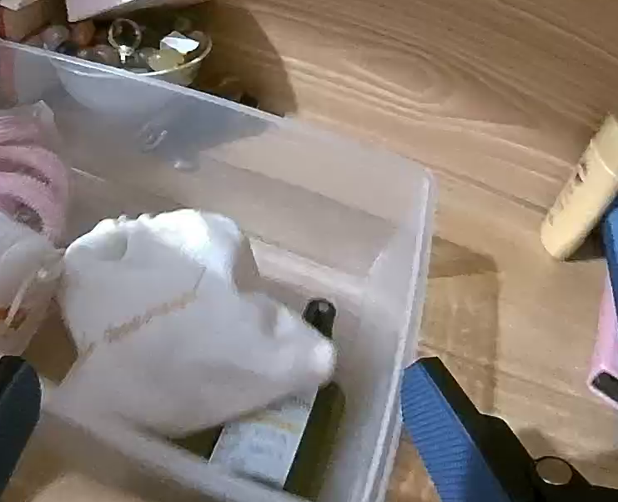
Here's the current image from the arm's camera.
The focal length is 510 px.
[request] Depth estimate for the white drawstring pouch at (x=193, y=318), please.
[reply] 15 centimeters
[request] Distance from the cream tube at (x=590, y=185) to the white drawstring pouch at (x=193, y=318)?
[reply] 26 centimeters
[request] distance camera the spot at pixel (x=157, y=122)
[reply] 24 centimeters
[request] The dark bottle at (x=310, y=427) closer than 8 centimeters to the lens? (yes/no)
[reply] No
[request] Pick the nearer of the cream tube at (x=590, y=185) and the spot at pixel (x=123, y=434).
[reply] The spot at pixel (x=123, y=434)
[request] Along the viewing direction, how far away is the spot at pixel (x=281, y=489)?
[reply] 15 centimeters
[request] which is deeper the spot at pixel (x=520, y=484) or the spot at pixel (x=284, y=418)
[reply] The spot at pixel (x=284, y=418)
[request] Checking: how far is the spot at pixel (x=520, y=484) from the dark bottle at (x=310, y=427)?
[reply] 10 centimeters
